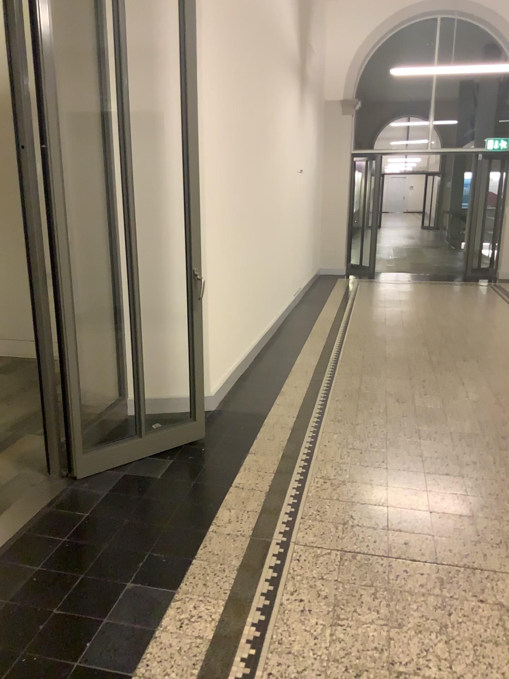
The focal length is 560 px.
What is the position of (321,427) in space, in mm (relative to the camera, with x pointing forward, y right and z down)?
(3709, 445, 627)

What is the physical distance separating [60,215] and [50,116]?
1.44 feet

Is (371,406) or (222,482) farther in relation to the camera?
(371,406)

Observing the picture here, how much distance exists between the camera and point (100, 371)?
3.79m

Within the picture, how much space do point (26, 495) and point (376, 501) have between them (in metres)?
1.76

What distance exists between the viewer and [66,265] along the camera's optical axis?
2738 mm

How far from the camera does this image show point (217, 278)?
4074 millimetres

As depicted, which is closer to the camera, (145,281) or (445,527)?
(445,527)

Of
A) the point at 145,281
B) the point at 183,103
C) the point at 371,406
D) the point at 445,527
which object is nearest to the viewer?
the point at 445,527

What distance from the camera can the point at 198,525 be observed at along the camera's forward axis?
102 inches

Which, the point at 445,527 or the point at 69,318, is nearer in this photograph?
the point at 445,527

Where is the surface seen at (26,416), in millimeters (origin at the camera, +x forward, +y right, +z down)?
(3795, -1534, 570)

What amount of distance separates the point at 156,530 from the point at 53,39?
7.41 ft

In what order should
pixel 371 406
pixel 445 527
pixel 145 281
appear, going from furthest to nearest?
pixel 371 406 → pixel 145 281 → pixel 445 527

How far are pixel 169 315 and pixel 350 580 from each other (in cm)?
206

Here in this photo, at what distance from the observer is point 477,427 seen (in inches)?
146

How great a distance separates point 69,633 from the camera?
195 cm

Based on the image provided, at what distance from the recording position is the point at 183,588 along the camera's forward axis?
217cm

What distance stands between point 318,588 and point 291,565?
6.7 inches

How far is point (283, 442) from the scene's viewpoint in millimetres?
3471

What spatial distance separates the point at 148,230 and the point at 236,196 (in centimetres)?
101

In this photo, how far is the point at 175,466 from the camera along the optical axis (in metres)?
3.14

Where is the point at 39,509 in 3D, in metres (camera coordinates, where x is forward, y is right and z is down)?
(2.69, -1.02, 0.85)
